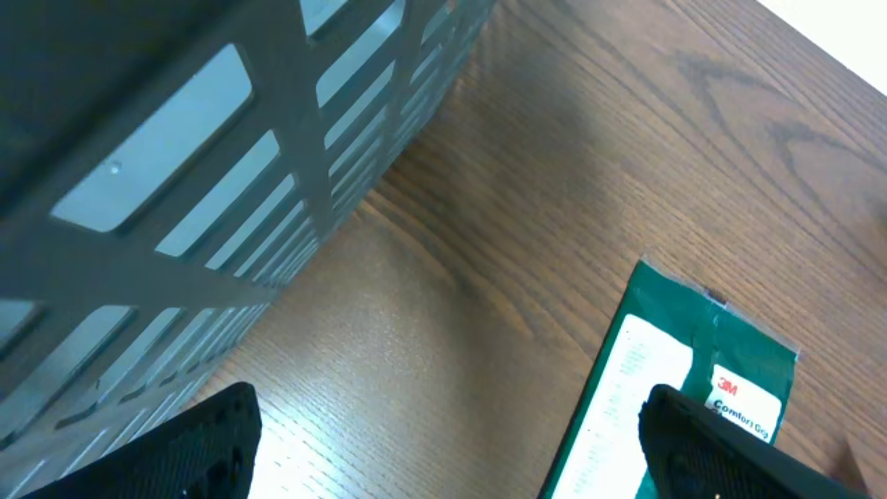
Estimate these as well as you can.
Question: To tow the grey basket at [302, 88] closer to the centre of the photo, which side of it should the rope be tied to, right or left? Answer in JSON.
Answer: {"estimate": "right"}

Question: If you ran np.flipud on the photo, which side would the green pack at [682, 344] appear on, left or right? Answer in JSON.
Answer: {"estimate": "right"}

Question: Scanning the gripper left-to-right across the camera view, does it line up with the green pack at [682, 344] before or after crossing where it is now? Answer in JSON.
Answer: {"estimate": "after"}

Question: Someone facing the camera is told to glance toward the grey basket at [302, 88]. With 12 o'clock straight ahead, should they glance nearer 3 o'clock or 9 o'clock? Answer in JSON.
Answer: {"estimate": "3 o'clock"}

